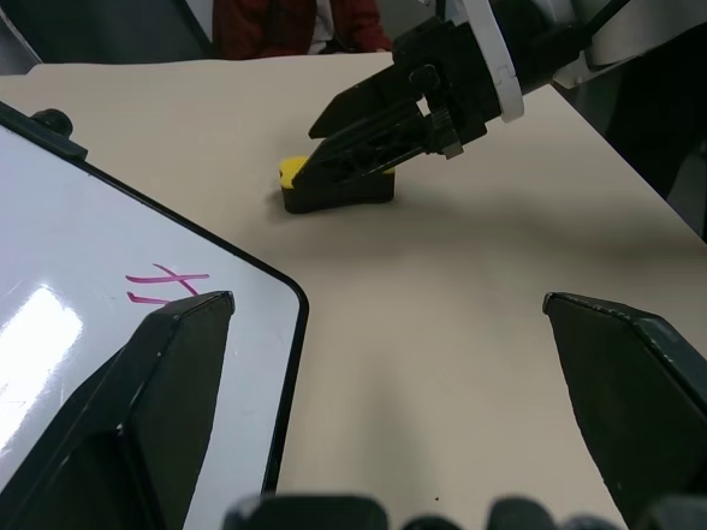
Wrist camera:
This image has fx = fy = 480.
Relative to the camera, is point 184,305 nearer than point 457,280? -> Yes.
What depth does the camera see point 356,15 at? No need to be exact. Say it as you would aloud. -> Nine hundred eighty-two millimetres.
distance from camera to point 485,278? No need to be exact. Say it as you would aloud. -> Two hundred thirty-one millimetres.
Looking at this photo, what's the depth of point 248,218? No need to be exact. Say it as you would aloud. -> Two hundred seventy-two millimetres.
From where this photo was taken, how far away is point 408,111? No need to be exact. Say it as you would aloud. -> Two hundred twenty-three millimetres.
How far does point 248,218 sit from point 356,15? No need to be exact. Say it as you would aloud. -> Eight hundred sixty-eight millimetres.
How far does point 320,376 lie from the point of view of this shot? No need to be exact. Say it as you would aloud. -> One hundred eighty-five millimetres.
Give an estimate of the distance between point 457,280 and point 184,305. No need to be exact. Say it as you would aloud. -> One hundred sixty-five millimetres.
